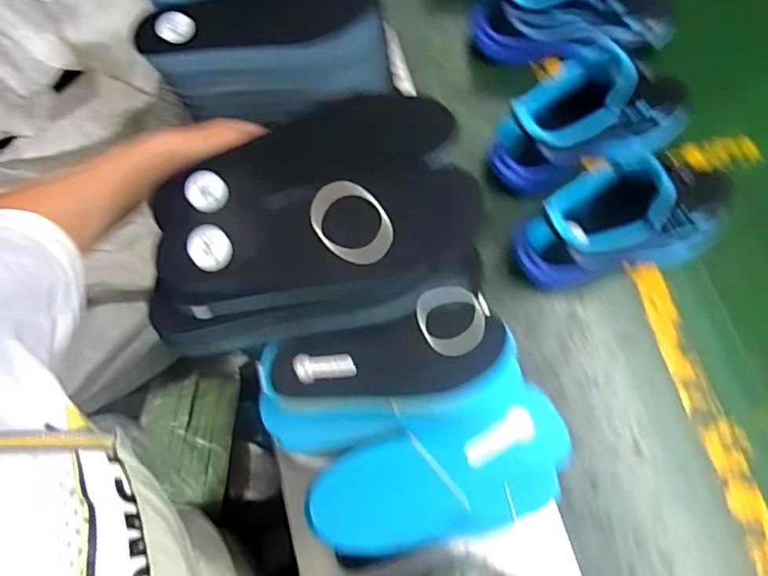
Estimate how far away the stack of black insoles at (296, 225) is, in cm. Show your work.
Endpoints: (157, 252), (481, 189)
True size ~ 23.4 cm
Size in the image = sqrt((481 - 157)**2 + (252 - 189)**2) = 330 px
Focal length ~ 580 px
Distance = focal length * true size / size in the image = 580 * 23.4 / 330 = 41.1 cm
